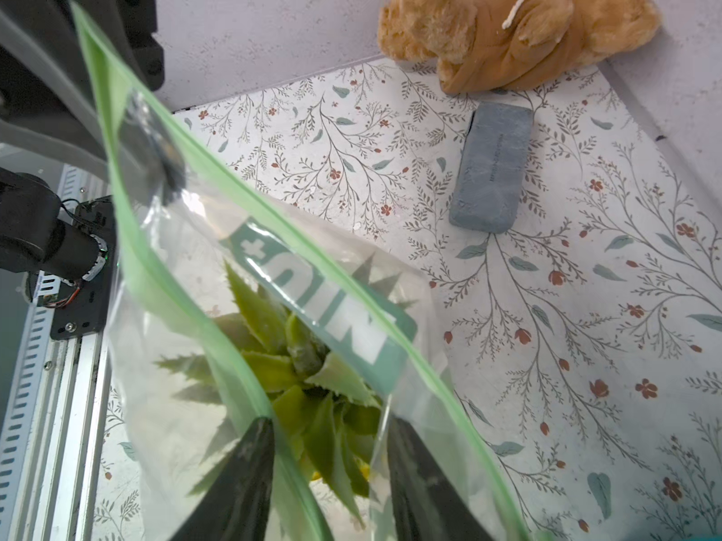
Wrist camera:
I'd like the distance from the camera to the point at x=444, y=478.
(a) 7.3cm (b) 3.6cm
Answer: (a) 7.3cm
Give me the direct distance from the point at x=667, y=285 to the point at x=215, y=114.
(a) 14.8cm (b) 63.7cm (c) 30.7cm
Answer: (b) 63.7cm
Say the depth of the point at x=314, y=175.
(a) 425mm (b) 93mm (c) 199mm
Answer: (a) 425mm
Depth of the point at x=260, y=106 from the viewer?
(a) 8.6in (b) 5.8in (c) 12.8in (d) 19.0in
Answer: (d) 19.0in
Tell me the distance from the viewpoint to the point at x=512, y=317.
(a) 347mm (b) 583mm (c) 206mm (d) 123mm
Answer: (a) 347mm
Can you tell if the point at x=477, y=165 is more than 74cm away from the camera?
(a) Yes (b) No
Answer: (b) No
